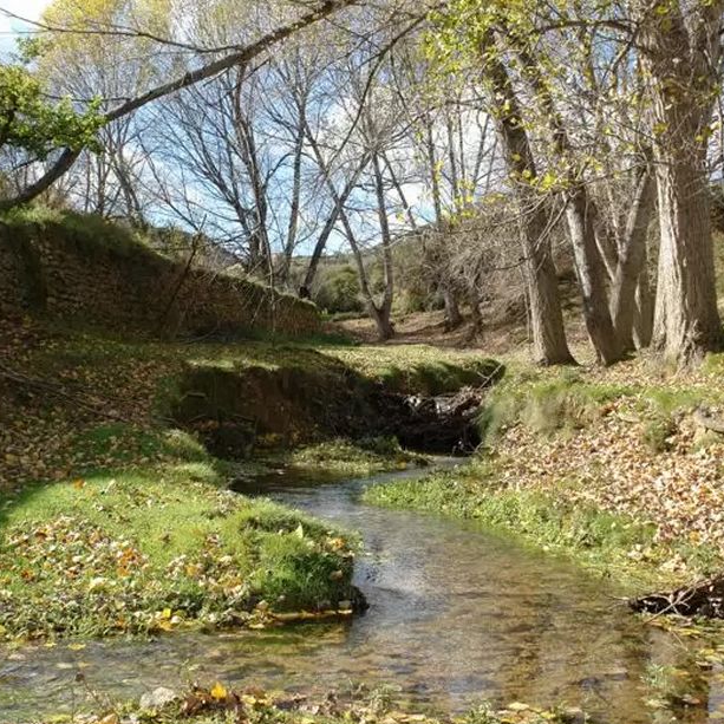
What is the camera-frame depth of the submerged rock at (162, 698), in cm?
512.1
